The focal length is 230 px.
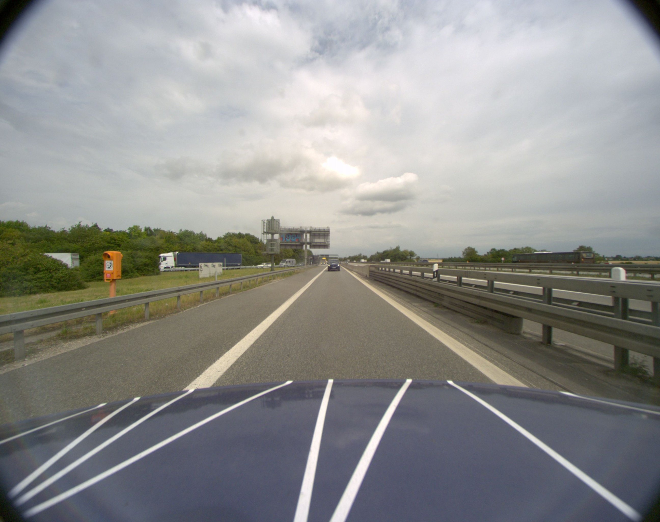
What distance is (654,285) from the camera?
12084 millimetres

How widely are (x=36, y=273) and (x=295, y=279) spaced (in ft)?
55.6

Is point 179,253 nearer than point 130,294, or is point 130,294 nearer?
point 130,294

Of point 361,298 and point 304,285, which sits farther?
point 304,285

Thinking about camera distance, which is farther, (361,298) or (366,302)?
(361,298)

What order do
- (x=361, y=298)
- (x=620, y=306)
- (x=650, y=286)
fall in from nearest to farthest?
1. (x=620, y=306)
2. (x=361, y=298)
3. (x=650, y=286)

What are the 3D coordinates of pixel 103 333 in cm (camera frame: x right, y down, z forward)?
(-555, 169, 564)

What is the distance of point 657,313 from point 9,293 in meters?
25.6

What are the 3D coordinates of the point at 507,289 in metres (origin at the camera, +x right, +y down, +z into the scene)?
(3.40, 0.49, 4.46)

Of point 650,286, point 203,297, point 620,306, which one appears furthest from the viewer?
point 650,286

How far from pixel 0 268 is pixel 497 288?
2526 centimetres

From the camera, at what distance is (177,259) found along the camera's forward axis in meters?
46.4

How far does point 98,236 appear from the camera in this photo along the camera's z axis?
46.2m

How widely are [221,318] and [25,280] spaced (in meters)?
17.9

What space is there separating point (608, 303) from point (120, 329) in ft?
31.3

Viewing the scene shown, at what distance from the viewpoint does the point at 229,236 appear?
67632 millimetres

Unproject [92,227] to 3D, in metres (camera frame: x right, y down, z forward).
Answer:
(-49.26, -7.45, 47.82)

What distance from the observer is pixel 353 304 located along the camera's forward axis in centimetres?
868

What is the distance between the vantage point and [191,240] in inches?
2777

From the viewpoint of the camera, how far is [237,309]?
26.9 ft

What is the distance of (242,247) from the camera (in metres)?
66.2

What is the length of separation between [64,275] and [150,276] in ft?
57.9

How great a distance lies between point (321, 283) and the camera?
17.0 m
